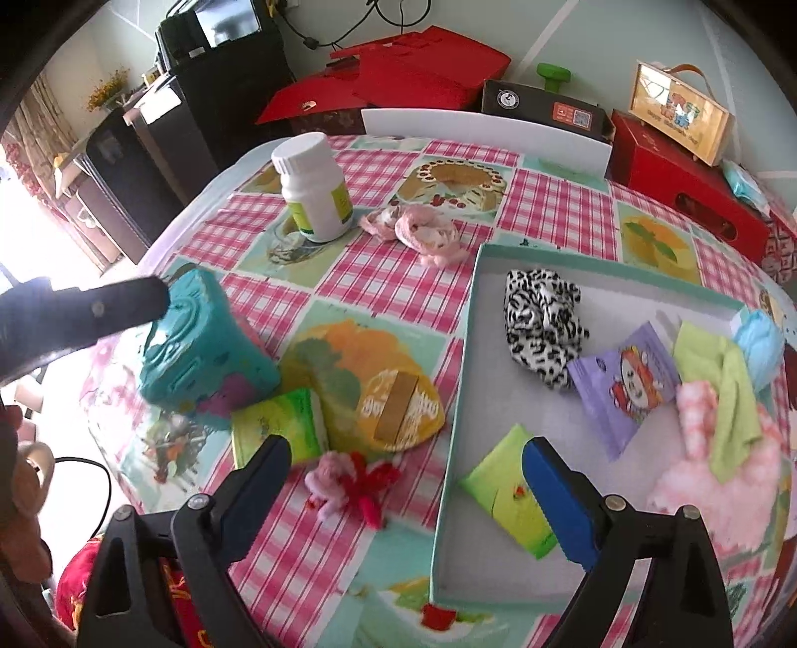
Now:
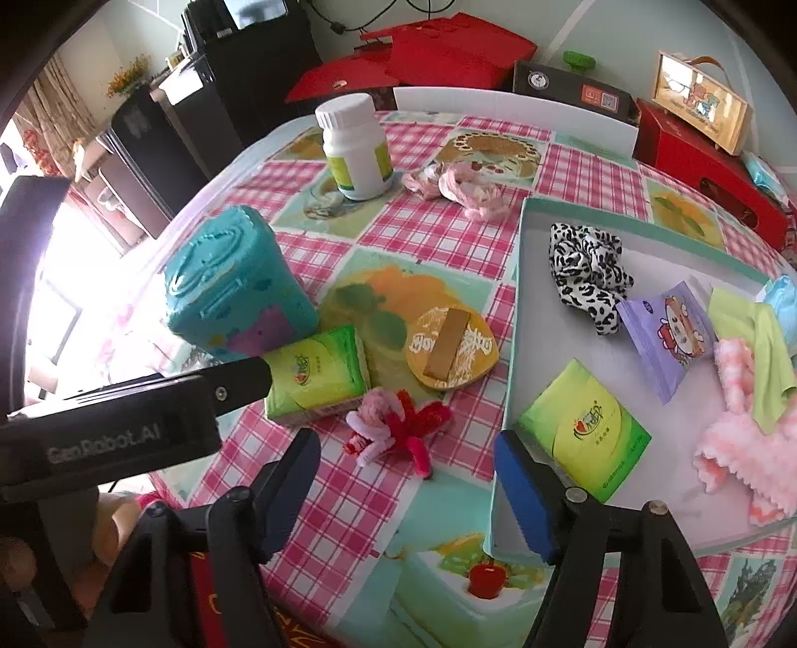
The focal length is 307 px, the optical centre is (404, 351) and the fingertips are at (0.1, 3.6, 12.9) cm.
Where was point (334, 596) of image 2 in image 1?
[308, 626]
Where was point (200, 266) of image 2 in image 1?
[164, 341]
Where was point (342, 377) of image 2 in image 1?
[300, 441]
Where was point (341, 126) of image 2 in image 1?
[297, 171]
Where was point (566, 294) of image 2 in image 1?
[516, 353]
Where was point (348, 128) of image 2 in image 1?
[304, 173]
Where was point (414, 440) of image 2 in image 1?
[366, 498]
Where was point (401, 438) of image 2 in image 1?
[355, 496]
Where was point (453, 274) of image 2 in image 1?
[407, 328]
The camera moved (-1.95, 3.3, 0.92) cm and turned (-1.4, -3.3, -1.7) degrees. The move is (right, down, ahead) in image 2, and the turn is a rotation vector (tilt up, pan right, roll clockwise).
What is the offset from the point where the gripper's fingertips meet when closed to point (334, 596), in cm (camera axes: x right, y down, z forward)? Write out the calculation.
Match in image 1: (308, 626)
Lens distortion: too large to triangulate
Depth by eye ≈ 12.3 cm
Right of the camera ≈ -3.7 cm
Down from the camera ≈ 13.2 cm
From the fingertips = (right, down, depth) - fingertips = (-3.7, 13.2, 12.3) - (0.1, 3.6, 12.9) = (-3.8, 9.6, -0.6) cm
Would the fingertips close on that exact spot? no
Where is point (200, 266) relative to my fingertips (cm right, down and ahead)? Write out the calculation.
Match in image 1: (164, 341)
Lens distortion: too large to triangulate
Depth by eye ≈ 13.6 cm
Right of the camera ≈ -11.1 cm
Down from the camera ≈ -4.6 cm
From the fingertips = (right, down, depth) - fingertips = (-11.1, -4.6, 13.6) - (0.1, 3.6, 12.9) = (-11.2, -8.2, 0.7) cm
Would the fingertips close on that exact spot? no
